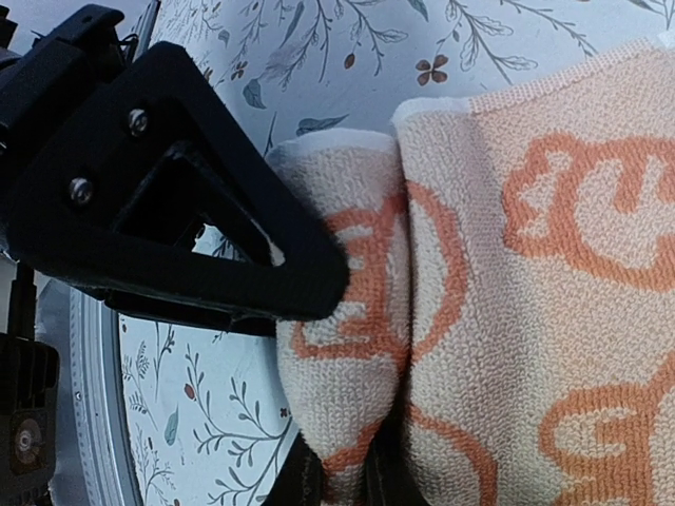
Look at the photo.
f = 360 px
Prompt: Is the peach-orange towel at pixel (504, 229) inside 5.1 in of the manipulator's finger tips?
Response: Yes

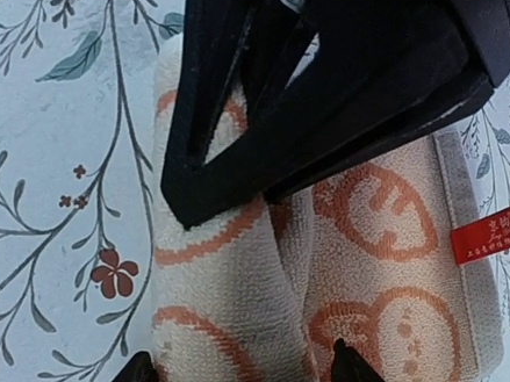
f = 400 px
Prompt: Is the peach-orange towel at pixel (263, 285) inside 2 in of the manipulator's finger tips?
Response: Yes

